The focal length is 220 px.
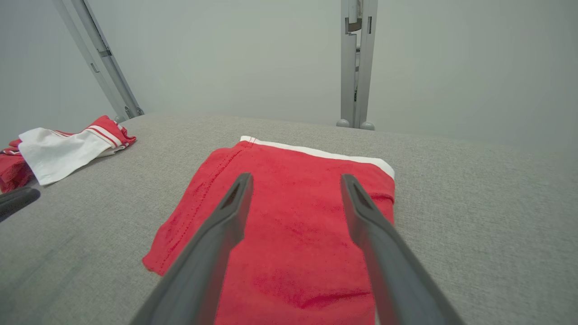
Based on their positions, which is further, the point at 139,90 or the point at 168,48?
the point at 139,90

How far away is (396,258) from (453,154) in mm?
284

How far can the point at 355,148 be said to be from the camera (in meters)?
0.310

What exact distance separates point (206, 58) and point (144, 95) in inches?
17.63

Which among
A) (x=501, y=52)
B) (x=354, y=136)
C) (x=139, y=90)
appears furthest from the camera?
(x=139, y=90)

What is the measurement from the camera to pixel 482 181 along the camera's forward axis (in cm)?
23.3

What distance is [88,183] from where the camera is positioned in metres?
0.322

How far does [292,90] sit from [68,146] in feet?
1.747

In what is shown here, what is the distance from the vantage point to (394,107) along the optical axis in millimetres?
591

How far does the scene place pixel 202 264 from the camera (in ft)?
0.207

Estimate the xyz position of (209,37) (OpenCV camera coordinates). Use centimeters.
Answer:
(-24.8, -38.7, 69.0)

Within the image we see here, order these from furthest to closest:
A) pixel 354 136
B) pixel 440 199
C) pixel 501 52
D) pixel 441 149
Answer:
pixel 501 52 > pixel 354 136 > pixel 441 149 > pixel 440 199

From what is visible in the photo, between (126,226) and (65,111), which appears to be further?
(65,111)

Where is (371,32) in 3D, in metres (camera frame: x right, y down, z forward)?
(0.192, -0.301, 0.516)

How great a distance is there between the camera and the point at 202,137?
1.290 ft

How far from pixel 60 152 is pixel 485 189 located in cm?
59.4

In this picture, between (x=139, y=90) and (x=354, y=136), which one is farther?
(x=139, y=90)

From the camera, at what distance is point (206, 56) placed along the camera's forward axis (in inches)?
28.86

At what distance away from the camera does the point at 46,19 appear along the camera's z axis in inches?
27.78

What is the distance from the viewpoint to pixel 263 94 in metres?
0.730

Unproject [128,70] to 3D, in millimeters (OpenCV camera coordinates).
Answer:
(-685, -389, 933)

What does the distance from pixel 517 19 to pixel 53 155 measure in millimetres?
866

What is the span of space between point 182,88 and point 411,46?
0.782 metres
